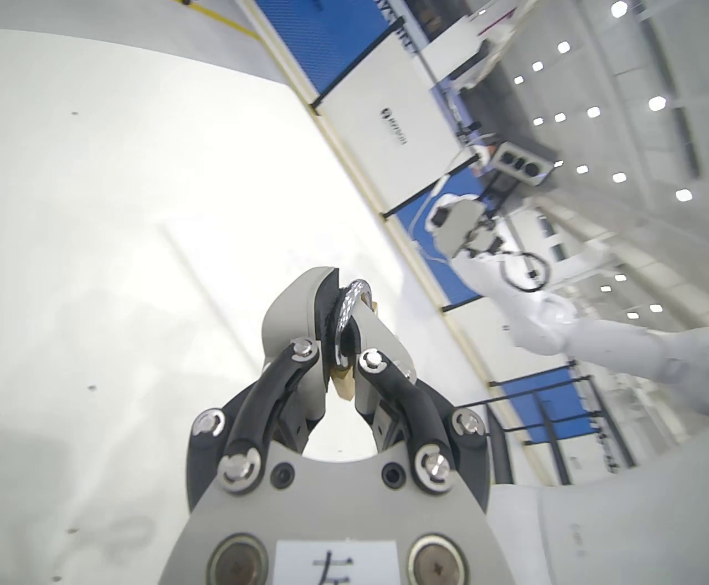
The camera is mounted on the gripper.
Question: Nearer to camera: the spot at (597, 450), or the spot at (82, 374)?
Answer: That's the spot at (82, 374).

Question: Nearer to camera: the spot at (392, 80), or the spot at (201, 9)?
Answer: That's the spot at (201, 9).

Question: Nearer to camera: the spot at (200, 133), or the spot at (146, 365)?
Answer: That's the spot at (146, 365).

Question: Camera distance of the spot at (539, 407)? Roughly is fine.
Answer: The camera is 1.9 m from the spot at (539, 407).

